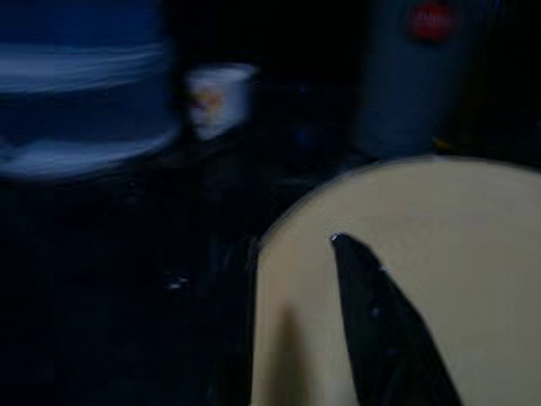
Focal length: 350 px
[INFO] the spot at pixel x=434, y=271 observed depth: 165 mm
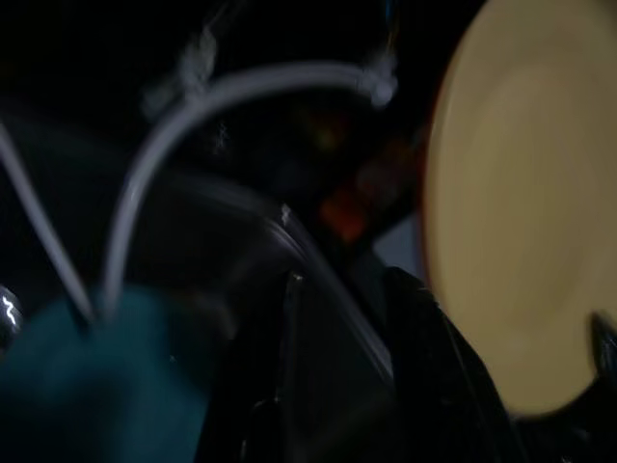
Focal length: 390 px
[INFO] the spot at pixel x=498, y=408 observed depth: 68 mm
